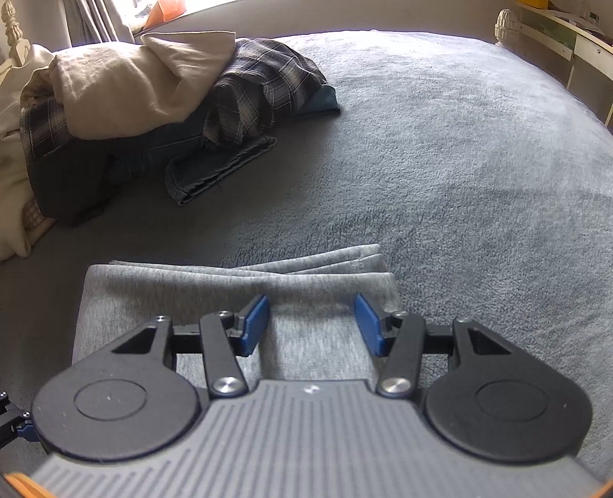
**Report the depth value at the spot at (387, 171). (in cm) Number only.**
25.9

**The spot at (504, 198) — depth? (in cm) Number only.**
22.3

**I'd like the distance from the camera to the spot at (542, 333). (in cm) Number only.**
15.4

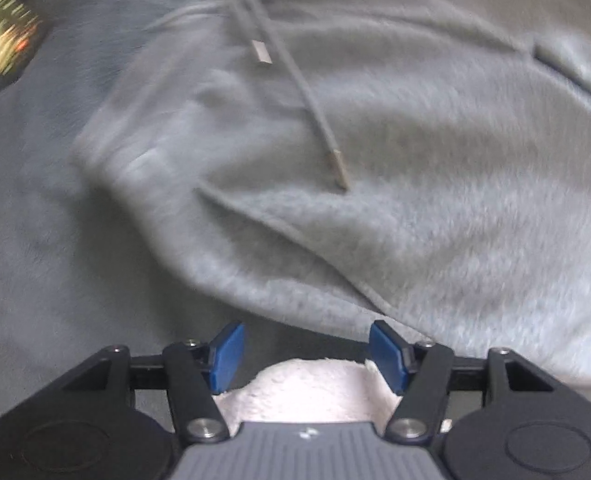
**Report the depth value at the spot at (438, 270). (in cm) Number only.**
16.7

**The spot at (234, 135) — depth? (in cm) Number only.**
17.4

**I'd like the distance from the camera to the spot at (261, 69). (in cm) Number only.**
17.6

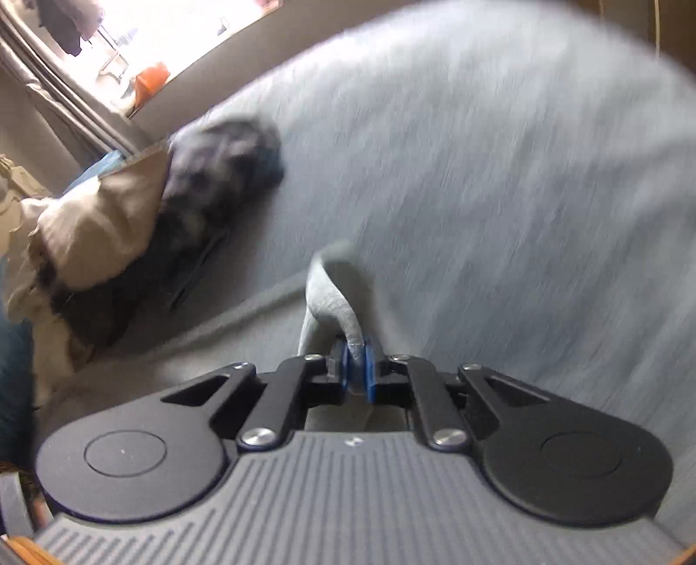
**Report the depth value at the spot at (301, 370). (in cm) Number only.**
9.3

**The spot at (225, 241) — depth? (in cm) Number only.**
39.5

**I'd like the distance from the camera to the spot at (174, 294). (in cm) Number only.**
37.0

